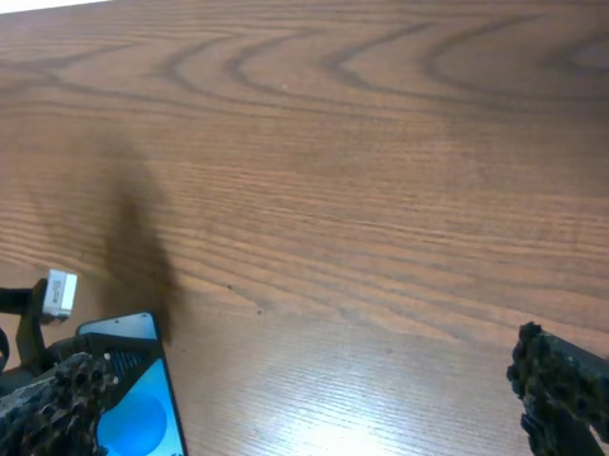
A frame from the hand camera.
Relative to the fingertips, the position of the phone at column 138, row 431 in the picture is lower.
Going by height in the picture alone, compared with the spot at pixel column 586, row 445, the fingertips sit higher.
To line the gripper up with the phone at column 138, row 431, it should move 0.131 m to the left and 0.233 m down.
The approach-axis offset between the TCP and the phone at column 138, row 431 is 0.172 m.
